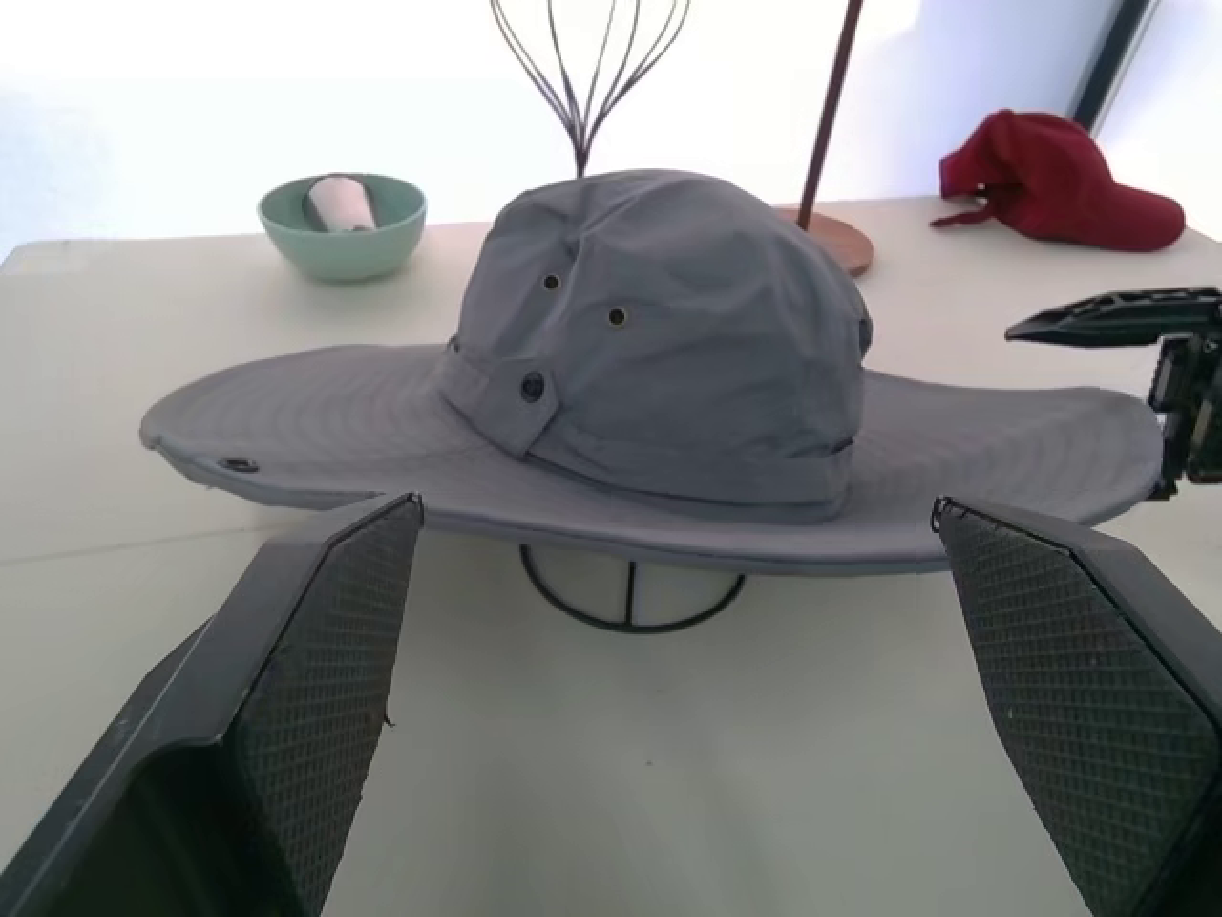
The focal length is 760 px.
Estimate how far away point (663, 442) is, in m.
0.24
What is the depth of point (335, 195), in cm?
59.4
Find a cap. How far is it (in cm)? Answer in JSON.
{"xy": [659, 342], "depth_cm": 23.2}
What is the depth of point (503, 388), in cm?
26.0
